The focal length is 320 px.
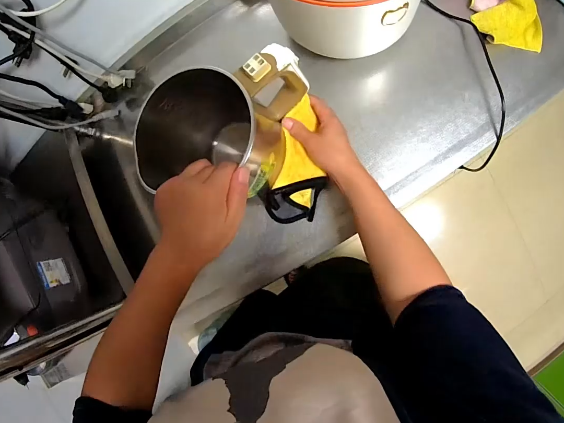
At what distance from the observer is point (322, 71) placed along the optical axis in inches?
21.31

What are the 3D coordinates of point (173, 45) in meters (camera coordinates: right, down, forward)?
(-0.236, -0.338, 0.581)

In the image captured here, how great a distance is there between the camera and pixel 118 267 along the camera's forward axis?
21.11 inches

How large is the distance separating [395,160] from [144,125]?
401 mm

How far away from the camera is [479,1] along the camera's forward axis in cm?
44.0

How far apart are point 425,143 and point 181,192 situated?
407 mm

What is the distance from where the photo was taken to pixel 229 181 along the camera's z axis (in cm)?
31.3

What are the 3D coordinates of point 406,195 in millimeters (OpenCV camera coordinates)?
(209, -24, 512)

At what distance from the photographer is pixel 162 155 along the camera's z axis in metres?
0.450

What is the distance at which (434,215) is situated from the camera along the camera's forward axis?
1194 mm

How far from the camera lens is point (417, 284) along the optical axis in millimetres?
335

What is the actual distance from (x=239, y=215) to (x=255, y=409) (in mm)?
185

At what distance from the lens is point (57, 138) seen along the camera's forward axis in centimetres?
52.1

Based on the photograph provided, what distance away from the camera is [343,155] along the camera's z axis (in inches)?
16.29

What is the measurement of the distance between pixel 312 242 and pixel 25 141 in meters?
0.685

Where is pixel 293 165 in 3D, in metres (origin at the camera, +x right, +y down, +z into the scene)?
(0.017, -0.066, 0.462)
